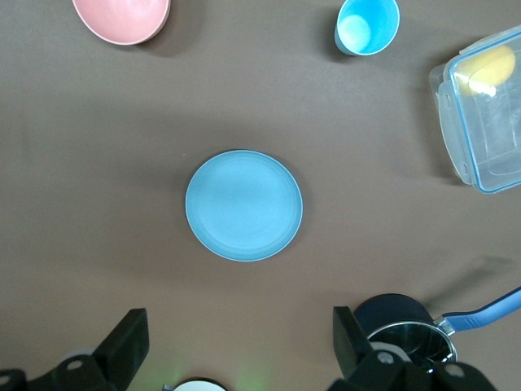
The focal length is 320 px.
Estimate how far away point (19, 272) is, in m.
0.622
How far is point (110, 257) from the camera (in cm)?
60.1
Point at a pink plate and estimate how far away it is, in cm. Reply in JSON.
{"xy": [122, 22], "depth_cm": 46.2}
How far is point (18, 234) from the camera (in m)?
0.596
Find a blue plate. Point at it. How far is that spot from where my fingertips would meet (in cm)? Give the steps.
Where the fingertips would meet: pixel (241, 311), depth ≈ 16.4 cm
Blue plate: pixel (242, 195), depth ≈ 54.6 cm
Ahead = object depth - fingertip depth = 54.6 - 16.4 = 38.2 cm
Right of the fingertips ≈ -2.3 cm
Down from the fingertips ≈ -6.1 cm
Straight-line distance = √(ahead² + right² + down²) = √(38.2² + (-2.3)² + (-6.1)²) = 38.8 cm
